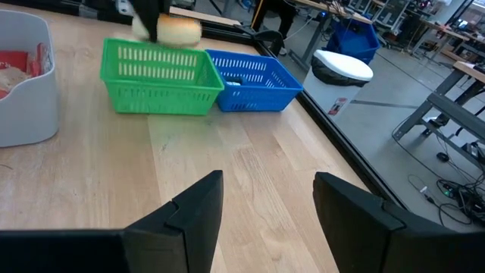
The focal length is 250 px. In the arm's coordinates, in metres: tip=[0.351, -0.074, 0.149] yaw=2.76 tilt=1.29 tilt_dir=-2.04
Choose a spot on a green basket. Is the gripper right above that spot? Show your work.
Green basket: at (159, 76)
Going straight down, the gripper lands: below the picture
Gap right in the picture ≈ -0.119 m
Gap up in the picture ≈ 0.300 m
Picture right, in the arm's axes = (cos(yaw), sin(yaw)) = (cos(2.76), sin(2.76)) = (-0.928, 0.372)
Picture up, in the arm's axes = (-sin(yaw), cos(yaw)) = (-0.372, -0.928)
Move = gap right × picture right + gap up × picture up = -0.119 × (-0.928, 0.372) + 0.300 × (-0.372, -0.928) = (-0.001, -0.323) m
Target = tip + move = (0.351, -0.074) + (-0.001, -0.323) = (0.350, -0.397) m
Length of the move = √((-0.001)² + (-0.323)²) = 0.323 m
Lined up (within 0.02 m)? 0.323 ≥ 0.02, so no
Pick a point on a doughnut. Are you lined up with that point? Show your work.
Doughnut: at (179, 30)
Going straight down, the gripper lands: below the picture
Gap right in the picture ≈ -0.087 m
Gap up in the picture ≈ 0.241 m
Picture right, in the arm's axes = (cos(yaw), sin(yaw)) = (cos(2.76), sin(2.76)) = (-0.928, 0.372)
Picture up, in the arm's axes = (-sin(yaw), cos(yaw)) = (-0.372, -0.928)
Move = gap right × picture right + gap up × picture up = -0.087 × (-0.928, 0.372) + 0.241 × (-0.372, -0.928) = (-0.009, -0.256) m
Target = tip + move = (0.351, -0.074) + (-0.009, -0.256) = (0.342, -0.330) m
Length of the move = √((-0.009)² + (-0.256)²) = 0.256 m
Lined up (within 0.02 m)? 0.256 ≥ 0.02, so no
